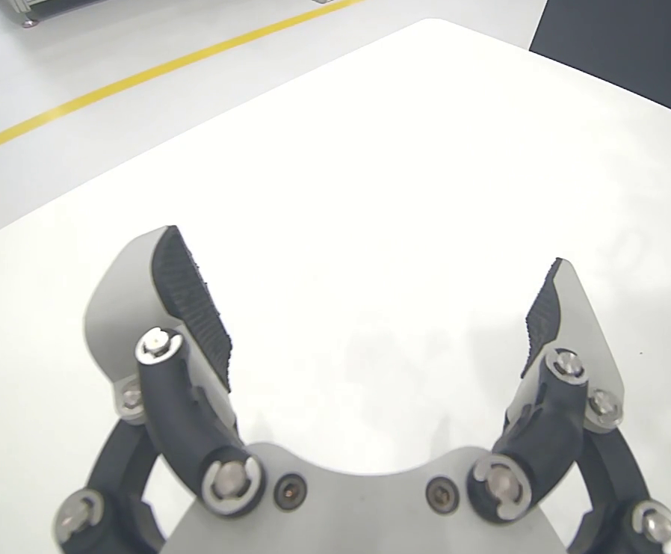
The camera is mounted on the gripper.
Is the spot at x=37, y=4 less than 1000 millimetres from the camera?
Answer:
no
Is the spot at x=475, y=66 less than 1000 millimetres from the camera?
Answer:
yes
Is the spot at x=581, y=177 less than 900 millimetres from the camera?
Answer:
yes
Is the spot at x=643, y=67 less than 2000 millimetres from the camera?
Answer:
yes
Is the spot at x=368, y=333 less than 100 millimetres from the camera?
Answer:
no
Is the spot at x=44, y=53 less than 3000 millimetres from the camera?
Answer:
yes
